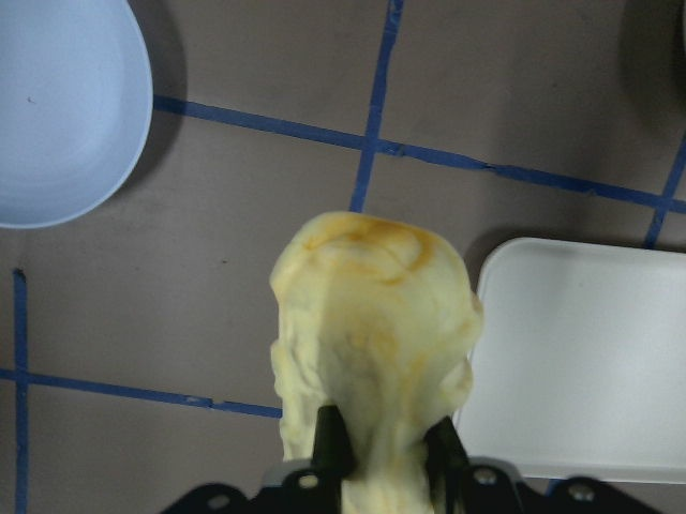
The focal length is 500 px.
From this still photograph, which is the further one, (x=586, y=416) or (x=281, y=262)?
(x=586, y=416)

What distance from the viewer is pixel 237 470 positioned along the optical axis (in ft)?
1.456

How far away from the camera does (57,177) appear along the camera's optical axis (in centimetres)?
35.3

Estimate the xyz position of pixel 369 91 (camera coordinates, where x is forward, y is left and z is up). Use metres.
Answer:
(0.351, -0.014, 0.115)

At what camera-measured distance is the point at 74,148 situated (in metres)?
0.351

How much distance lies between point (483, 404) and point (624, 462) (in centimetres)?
15.5

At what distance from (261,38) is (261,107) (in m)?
0.046

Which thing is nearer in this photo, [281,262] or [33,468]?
[281,262]

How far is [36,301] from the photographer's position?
386 mm

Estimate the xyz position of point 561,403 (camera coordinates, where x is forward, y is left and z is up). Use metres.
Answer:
(0.437, -0.187, -0.132)

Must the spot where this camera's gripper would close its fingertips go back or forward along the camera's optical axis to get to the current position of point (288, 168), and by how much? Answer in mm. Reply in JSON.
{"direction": "forward", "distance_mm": 205}

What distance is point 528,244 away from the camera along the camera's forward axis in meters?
0.389

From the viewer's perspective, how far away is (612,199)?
1.260ft

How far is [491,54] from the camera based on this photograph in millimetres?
347

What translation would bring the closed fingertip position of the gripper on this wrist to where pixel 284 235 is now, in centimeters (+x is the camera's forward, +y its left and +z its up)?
(22.0, 6.0, 7.4)

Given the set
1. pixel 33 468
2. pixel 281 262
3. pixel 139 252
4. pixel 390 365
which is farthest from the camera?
pixel 33 468

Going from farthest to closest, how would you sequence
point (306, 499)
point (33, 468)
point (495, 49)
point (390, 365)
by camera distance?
point (33, 468)
point (495, 49)
point (390, 365)
point (306, 499)

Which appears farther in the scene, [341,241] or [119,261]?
[119,261]

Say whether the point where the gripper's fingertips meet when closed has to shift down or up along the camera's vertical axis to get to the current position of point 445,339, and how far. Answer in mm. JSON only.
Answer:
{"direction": "up", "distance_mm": 35}

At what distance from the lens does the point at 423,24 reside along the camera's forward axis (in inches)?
13.34

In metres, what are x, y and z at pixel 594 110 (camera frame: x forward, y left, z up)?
(0.363, -0.180, 0.105)

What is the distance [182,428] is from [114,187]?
0.217m

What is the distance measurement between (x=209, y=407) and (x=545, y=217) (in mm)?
317

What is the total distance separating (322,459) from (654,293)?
0.385m

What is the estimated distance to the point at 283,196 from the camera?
1.216 feet

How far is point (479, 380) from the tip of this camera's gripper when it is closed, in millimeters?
289

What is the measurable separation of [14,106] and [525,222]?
0.380 metres
